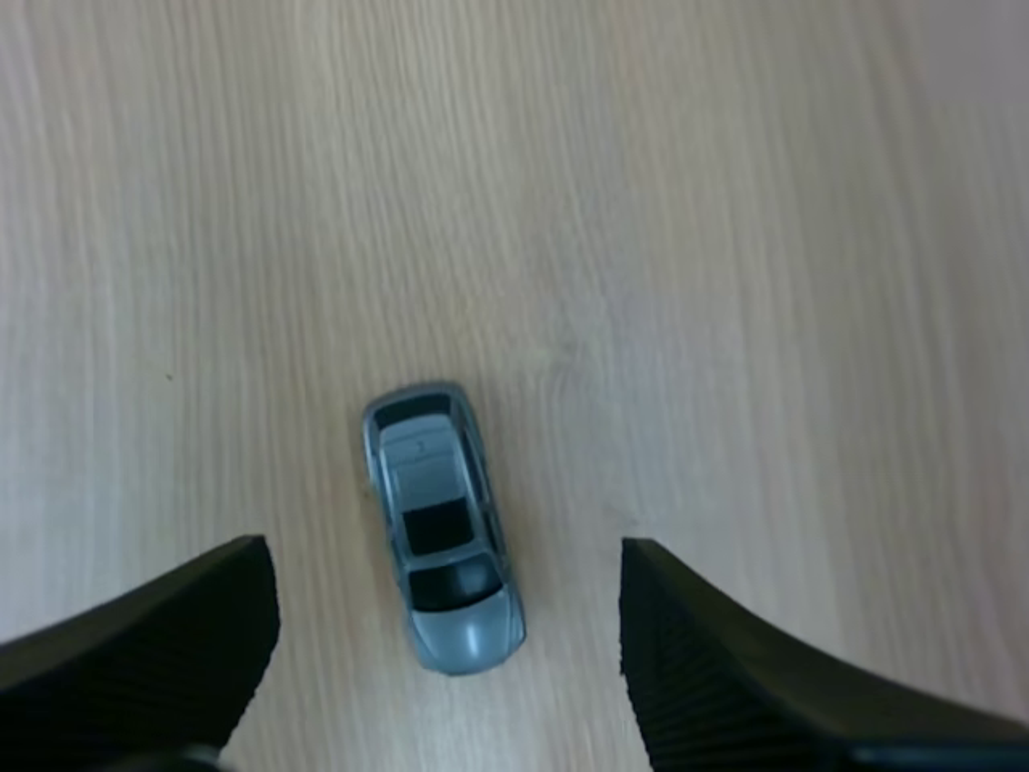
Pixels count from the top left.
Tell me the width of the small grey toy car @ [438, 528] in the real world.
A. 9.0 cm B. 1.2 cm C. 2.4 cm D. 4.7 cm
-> C
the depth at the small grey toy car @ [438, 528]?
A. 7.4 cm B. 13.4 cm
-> B
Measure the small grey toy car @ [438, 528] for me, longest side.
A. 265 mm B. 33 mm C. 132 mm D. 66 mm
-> D
